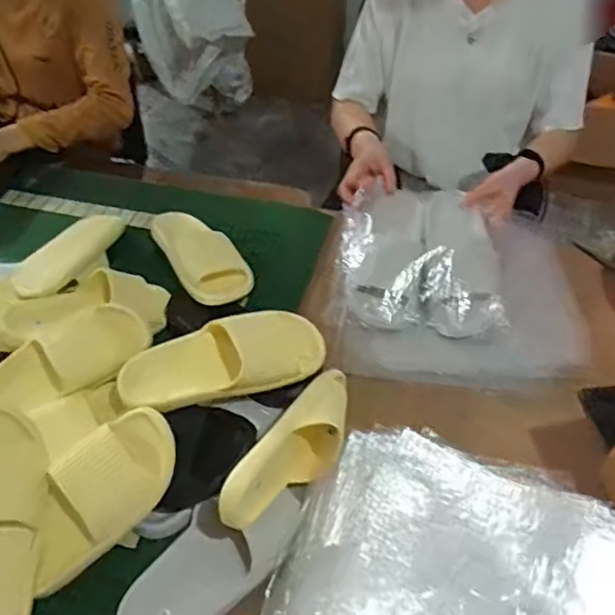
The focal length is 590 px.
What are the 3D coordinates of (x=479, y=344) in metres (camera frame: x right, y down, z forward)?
(0.244, 0.052, 0.830)

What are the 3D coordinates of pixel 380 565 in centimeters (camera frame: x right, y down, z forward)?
(7.6, 26.6, 60.4)

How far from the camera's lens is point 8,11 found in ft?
3.567

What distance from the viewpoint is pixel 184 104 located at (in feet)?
6.826

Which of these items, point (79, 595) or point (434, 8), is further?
point (434, 8)

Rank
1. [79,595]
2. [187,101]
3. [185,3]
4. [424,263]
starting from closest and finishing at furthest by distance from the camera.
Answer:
[79,595]
[424,263]
[185,3]
[187,101]

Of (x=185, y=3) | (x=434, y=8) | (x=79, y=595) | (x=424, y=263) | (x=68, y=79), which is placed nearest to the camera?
(x=79, y=595)

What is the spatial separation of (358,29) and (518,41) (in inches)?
11.42

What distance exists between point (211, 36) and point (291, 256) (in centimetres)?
102.1

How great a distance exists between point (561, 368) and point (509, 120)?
0.494 metres

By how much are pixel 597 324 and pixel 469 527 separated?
406mm

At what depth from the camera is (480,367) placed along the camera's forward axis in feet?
2.680

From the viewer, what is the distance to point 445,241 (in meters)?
0.909

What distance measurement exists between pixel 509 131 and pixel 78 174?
2.650ft

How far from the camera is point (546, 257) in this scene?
0.911 meters

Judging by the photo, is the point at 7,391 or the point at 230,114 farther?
the point at 230,114

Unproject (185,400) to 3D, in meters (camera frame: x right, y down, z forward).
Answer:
(-0.141, 0.108, 0.679)

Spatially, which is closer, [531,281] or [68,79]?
[531,281]

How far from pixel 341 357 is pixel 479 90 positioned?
0.579 m

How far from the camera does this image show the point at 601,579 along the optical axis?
0.597 m

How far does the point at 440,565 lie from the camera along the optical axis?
2.001 feet

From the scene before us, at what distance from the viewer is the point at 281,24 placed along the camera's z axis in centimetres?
211.2

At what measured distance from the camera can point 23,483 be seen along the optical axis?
61.6 cm
